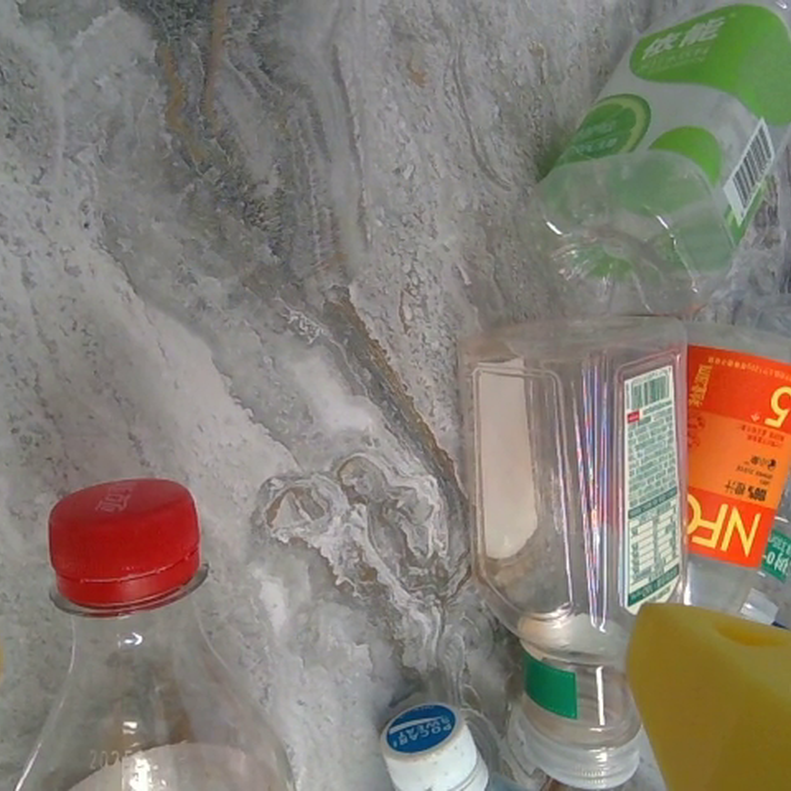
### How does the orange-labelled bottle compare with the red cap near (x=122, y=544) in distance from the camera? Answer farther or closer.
Farther.

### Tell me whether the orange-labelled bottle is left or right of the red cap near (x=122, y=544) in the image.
Right.

